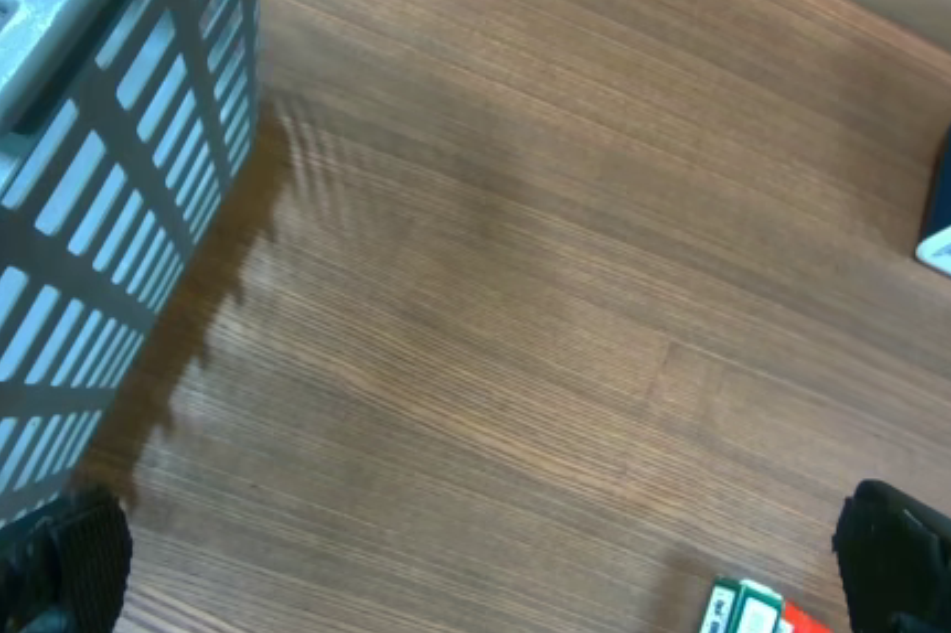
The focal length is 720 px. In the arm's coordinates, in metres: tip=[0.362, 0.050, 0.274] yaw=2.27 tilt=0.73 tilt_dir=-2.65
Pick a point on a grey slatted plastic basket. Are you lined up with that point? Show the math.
Grey slatted plastic basket: at (23, 12)
Spot straight below the gripper: (379, 470)
Error right in the picture ≈ -0.076 m
Error up in the picture ≈ 0.079 m
Picture right, in the arm's axes = (cos(yaw), sin(yaw)) = (cos(2.27), sin(2.27)) = (-0.644, 0.765)
Picture up, in the arm's axes = (-sin(yaw), cos(yaw)) = (-0.765, -0.644)
Move = error right × picture right + error up × picture up = -0.076 × (-0.644, 0.765) + 0.079 × (-0.765, -0.644) = (-0.011, -0.109) m
Goal = tip + move = (0.362, 0.050) + (-0.011, -0.109) = (0.351, -0.059) m
Length of the move = √((-0.011)² + (-0.109)²) = 0.110 m
Lined up (within 0.02 m)? 0.110 ≥ 0.02, so no
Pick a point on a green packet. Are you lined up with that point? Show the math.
Green packet: at (746, 605)
Spot straight below the gripper: (379, 470)
Error right in the picture ≈ 0.190 m
Error up in the picture ≈ -0.066 m
Picture right, in the arm's axes = (cos(yaw), sin(yaw)) = (cos(2.27), sin(2.27)) = (-0.644, 0.765)
Picture up, in the arm's axes = (-sin(yaw), cos(yaw)) = (-0.765, -0.644)
Move = error right × picture right + error up × picture up = 0.190 × (-0.644, 0.765) + (-0.066) × (-0.765, -0.644) = (-0.072, 0.188) m
Goal = tip + move = (0.362, 0.050) + (-0.072, 0.188) = (0.290, 0.238) m
Length of the move = √((-0.072)² + 0.188²) = 0.201 m
Lined up (within 0.02 m)? 0.201 ≥ 0.02, so no
